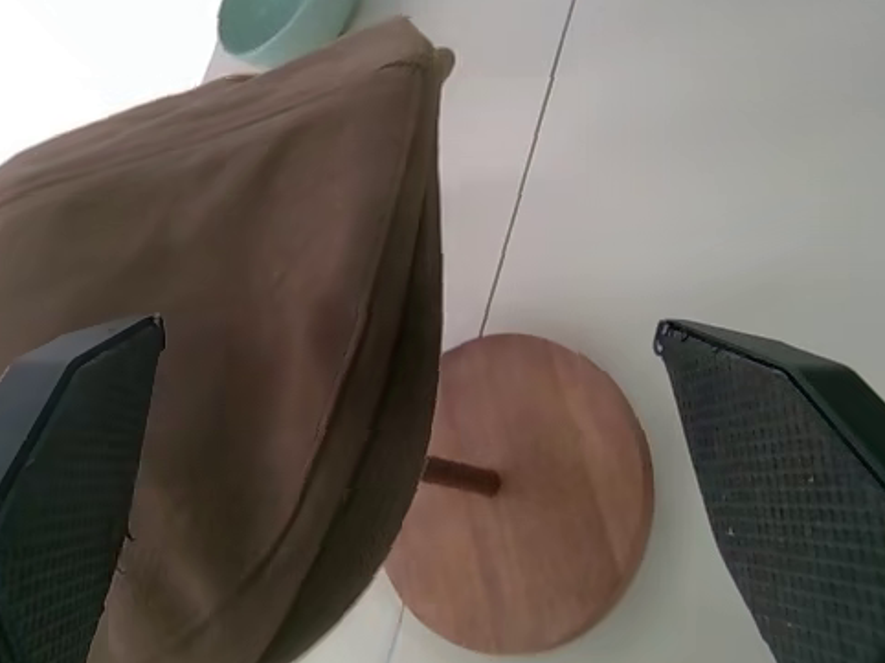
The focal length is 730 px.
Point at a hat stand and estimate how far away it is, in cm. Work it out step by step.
Location: (520, 544)
Endpoints: (488, 652), (571, 351)
Size in the image = sqrt((571 - 488)^2 + (652 - 351)^2) = 312 px
True size ≈ 13.4 cm
Distance = focal length * true size / size in the image = 730 * 13.4 / 312 = 31.4 cm
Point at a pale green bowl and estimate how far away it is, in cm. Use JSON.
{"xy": [316, 2], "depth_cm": 50.0}
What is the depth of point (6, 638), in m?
0.06
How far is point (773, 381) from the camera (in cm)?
7.8
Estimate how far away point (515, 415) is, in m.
0.33
